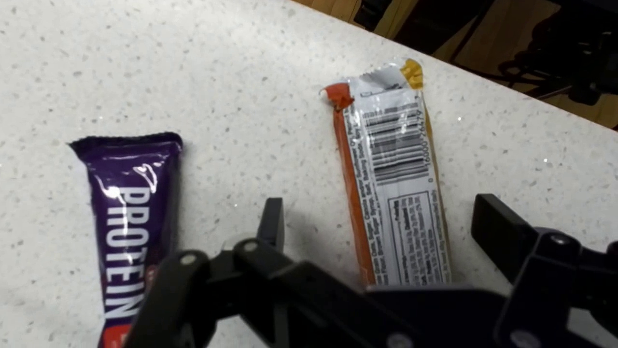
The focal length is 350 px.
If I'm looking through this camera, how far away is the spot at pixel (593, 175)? 6.8 inches.
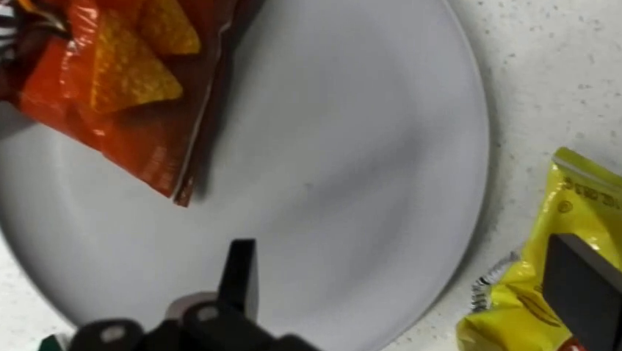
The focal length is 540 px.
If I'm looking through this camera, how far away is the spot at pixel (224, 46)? 10.5 inches.
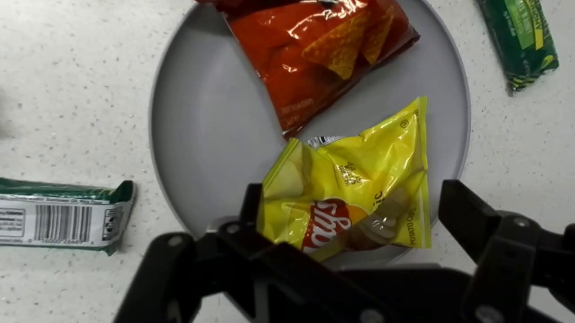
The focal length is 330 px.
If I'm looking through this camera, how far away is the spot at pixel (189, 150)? 9.7 inches.
